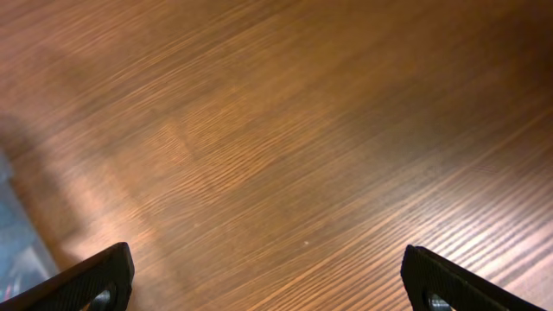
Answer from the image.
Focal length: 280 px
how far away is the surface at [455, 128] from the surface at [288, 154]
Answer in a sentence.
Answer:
The vector from the surface at [288, 154] to the surface at [455, 128] has a length of 7.6 inches.
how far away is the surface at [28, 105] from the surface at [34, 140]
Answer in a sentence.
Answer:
The vector from the surface at [34, 140] to the surface at [28, 105] has a length of 1.5 inches.
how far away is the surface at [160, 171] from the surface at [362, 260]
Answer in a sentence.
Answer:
The vector from the surface at [362, 260] to the surface at [160, 171] has a length of 9.4 inches.
